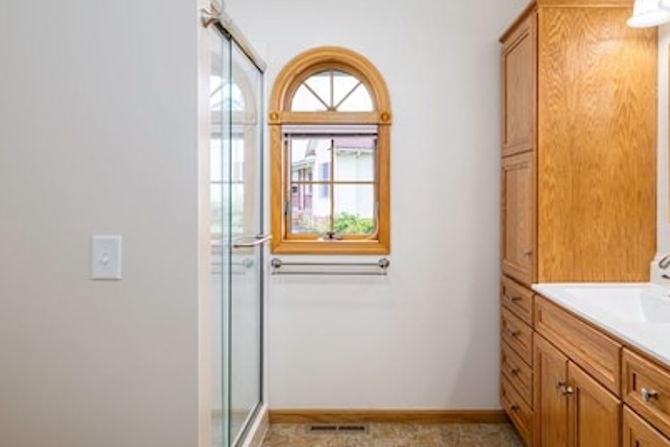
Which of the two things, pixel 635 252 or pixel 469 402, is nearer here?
pixel 635 252

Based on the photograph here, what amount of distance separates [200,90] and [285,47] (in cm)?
162

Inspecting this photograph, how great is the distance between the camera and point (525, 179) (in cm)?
238

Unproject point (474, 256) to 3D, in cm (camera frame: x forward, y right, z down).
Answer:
(290, 82, 19)

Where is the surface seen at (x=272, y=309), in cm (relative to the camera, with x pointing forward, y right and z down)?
(299, -36, 50)

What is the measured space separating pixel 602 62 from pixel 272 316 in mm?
2197

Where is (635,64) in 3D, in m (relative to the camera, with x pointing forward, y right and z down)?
(2.19, 1.39, -0.74)

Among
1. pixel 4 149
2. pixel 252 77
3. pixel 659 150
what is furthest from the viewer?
pixel 252 77

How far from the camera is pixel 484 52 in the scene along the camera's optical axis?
284cm

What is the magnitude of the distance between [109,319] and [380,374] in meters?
1.88

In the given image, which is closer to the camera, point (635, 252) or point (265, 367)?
point (635, 252)

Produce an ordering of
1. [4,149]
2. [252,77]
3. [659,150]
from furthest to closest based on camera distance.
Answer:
[252,77], [659,150], [4,149]

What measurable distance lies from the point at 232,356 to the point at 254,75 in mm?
1463

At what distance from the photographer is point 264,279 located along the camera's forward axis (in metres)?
2.97

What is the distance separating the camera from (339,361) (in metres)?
2.98

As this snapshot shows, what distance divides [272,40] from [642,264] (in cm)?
229

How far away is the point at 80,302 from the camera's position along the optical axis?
4.77ft

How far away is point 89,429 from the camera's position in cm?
147

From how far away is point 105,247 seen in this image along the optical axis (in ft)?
4.68

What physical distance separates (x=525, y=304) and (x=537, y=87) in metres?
1.04

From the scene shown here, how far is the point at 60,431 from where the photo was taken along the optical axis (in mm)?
1477

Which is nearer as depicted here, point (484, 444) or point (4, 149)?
point (4, 149)

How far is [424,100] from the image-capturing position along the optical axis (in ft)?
9.43
